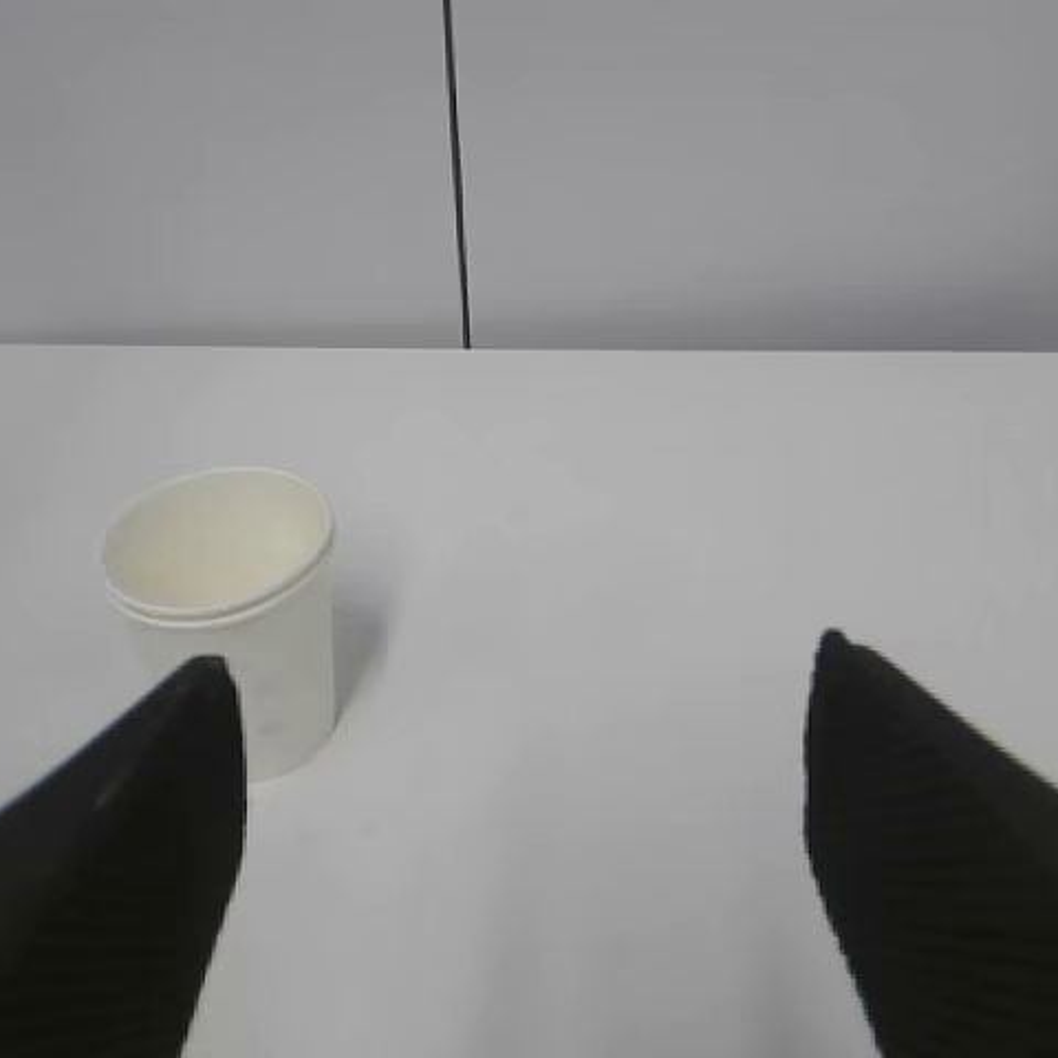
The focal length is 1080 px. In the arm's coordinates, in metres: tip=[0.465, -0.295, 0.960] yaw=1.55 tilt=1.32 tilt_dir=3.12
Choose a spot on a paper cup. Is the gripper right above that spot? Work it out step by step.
Paper cup: at (217, 556)
Spot straight below the gripper: below the image
Gap right in the image ≈ -0.108 m
Gap up in the image ≈ 0.215 m
Image right, in the arm's axes = (cos(yaw), sin(yaw)) = (cos(1.55), sin(1.55)) = (0.021, 1.000)
Image up, in the arm's axes = (-sin(yaw), cos(yaw)) = (-1.000, 0.021)
Move = gap right * image right + gap up * image up = -0.108 * (0.021, 1.000) + 0.215 * (-1.000, 0.021) = (-0.217, -0.103) m
New position = tip + move = (0.465, -0.295) + (-0.217, -0.103) = (0.248, -0.398) m
Length of the move = sqrt((-0.217)^2 + (-0.103)^2) = 0.240 m
Lined up (within 0.02 m)? 0.240 >= 0.02, so no
